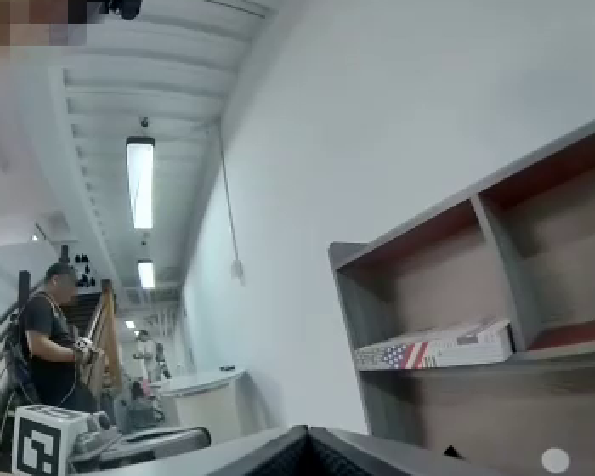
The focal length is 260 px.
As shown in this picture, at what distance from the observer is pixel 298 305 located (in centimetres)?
97.9

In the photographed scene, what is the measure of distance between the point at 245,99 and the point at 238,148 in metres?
0.326

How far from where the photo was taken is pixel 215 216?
7.377 ft

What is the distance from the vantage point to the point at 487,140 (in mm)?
418

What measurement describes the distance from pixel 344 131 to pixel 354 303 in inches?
20.89

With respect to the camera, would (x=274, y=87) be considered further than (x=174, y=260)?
No

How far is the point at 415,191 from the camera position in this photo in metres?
0.556

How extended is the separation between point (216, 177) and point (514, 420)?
2.359m

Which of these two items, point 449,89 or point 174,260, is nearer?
point 449,89

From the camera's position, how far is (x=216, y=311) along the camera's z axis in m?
2.248

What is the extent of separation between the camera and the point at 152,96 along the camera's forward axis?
190.6 centimetres

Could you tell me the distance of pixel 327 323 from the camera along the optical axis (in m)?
0.808

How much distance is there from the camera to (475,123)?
439mm

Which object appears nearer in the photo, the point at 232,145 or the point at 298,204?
the point at 298,204

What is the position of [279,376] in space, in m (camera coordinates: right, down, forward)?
(-0.093, 0.664, 1.116)

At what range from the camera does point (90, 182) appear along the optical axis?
2.534 meters

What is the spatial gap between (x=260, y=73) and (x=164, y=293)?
4.584 m

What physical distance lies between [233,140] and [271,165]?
75.0 centimetres

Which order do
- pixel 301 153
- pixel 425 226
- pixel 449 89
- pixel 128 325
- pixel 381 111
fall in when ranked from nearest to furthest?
pixel 425 226 → pixel 449 89 → pixel 381 111 → pixel 301 153 → pixel 128 325

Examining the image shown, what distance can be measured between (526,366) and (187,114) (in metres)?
2.642

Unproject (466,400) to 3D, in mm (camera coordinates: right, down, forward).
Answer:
(331, 295, 367)

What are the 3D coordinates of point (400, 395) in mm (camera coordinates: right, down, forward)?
(240, 352, 485)

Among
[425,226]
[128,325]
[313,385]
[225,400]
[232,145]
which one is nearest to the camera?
[425,226]
